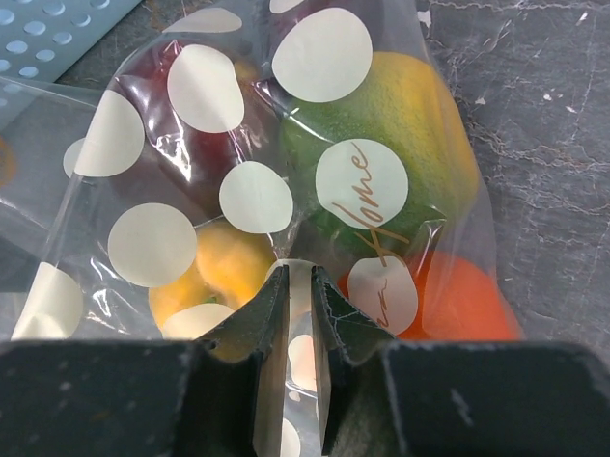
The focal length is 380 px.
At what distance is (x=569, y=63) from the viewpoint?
6.17 inches

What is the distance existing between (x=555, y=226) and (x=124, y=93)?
0.603 ft

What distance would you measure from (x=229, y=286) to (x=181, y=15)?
0.499ft

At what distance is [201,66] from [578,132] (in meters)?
0.155

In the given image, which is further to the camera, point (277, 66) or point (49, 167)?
point (49, 167)

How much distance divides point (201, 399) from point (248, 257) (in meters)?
0.105

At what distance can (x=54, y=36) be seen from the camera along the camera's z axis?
0.190 metres

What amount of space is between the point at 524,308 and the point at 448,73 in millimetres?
113

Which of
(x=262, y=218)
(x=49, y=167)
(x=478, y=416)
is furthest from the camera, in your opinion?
(x=49, y=167)

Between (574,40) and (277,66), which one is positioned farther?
(574,40)

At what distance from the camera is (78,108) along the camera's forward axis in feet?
0.730

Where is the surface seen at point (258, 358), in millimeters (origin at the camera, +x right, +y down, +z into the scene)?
(-8, 22, 63)

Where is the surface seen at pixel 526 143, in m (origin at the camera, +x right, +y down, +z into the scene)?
(0.098, -0.038, 0.165)

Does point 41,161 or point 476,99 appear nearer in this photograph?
point 476,99

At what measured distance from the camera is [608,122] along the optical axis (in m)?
0.156

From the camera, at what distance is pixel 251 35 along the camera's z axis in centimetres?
12.2

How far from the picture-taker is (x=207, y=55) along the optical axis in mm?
122

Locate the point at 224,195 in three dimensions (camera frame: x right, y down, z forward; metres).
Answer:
(-0.030, -0.012, 0.139)

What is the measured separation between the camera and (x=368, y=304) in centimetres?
13.0

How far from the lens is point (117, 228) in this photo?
14.3 centimetres

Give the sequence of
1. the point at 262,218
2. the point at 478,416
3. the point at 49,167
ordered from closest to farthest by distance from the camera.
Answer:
the point at 478,416
the point at 262,218
the point at 49,167

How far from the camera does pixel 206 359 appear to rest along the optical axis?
3.8 centimetres

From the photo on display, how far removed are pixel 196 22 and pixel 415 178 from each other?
0.092 m
